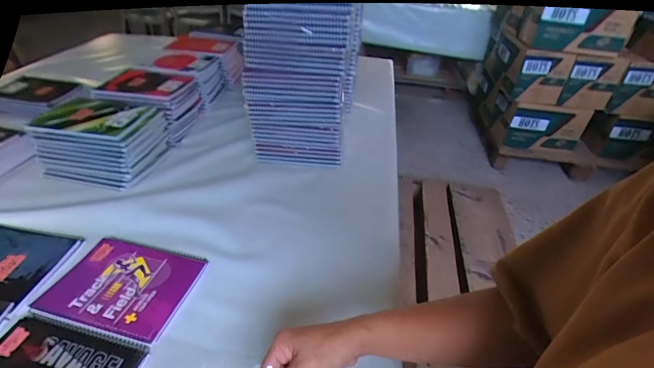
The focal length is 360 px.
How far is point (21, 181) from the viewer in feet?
2.38

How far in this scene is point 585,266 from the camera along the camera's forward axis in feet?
0.90

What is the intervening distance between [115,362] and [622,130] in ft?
8.16

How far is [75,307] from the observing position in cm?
52.1

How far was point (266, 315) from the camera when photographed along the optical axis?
54.0 centimetres

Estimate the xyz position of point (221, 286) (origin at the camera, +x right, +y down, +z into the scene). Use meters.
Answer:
(-0.164, 0.159, 0.567)

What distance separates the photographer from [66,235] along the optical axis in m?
0.65

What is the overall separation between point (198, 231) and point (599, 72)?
7.106ft

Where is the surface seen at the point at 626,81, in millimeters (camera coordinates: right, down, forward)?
(1533, -521, 1866)

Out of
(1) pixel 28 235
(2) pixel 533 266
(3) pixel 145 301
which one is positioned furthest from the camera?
(1) pixel 28 235

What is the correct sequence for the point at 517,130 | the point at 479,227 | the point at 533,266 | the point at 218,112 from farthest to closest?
the point at 517,130 → the point at 479,227 → the point at 218,112 → the point at 533,266

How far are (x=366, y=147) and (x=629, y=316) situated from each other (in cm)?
71.3

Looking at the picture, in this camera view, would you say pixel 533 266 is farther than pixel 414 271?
No

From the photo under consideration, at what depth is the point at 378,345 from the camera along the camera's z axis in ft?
1.22

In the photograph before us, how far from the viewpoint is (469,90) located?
2672 mm

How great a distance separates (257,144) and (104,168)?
30.7cm

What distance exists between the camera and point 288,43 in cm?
68.1

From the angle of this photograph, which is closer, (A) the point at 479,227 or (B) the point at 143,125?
(B) the point at 143,125

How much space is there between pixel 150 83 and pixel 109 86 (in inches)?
3.90

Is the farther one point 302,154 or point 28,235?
point 302,154

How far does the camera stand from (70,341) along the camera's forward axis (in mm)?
479

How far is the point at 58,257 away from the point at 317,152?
1.686 ft

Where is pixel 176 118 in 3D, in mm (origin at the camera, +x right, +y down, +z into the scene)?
(-365, -159, 881)
